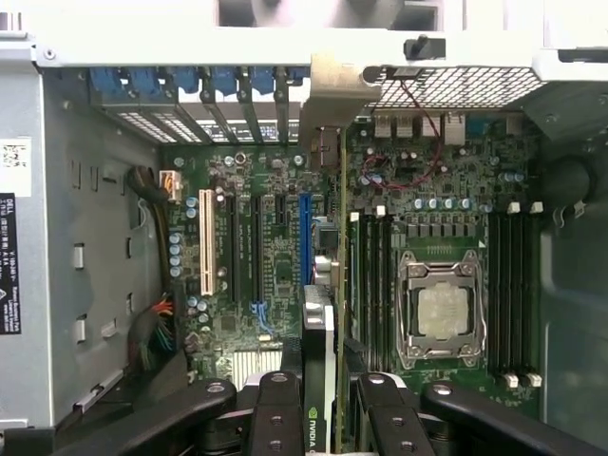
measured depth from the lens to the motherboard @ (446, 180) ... 322mm
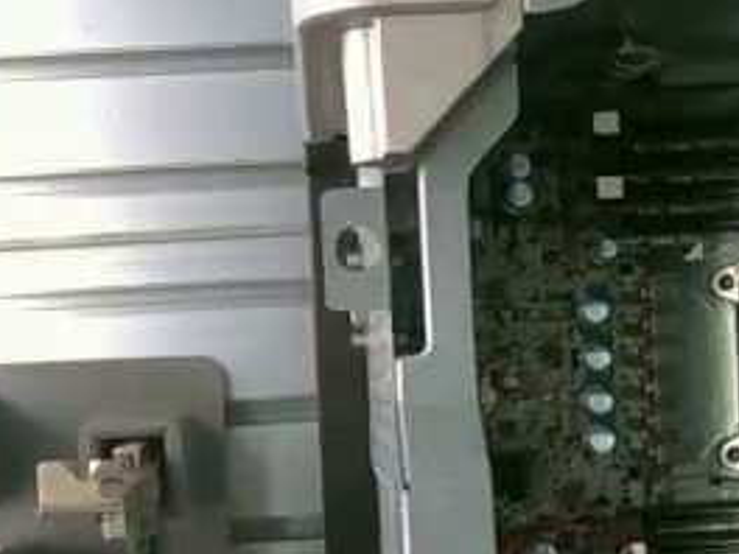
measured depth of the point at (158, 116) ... 381mm
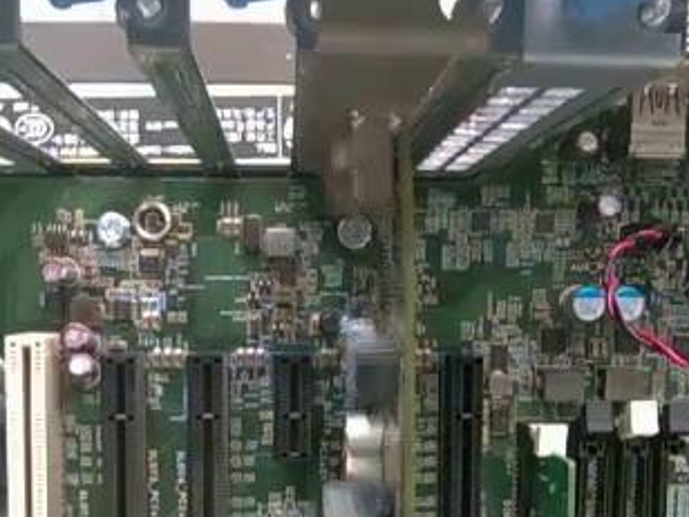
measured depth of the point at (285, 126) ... 167mm
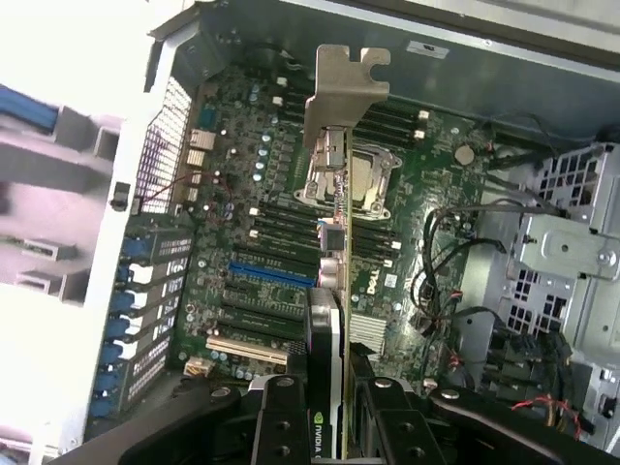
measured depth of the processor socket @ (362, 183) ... 392mm
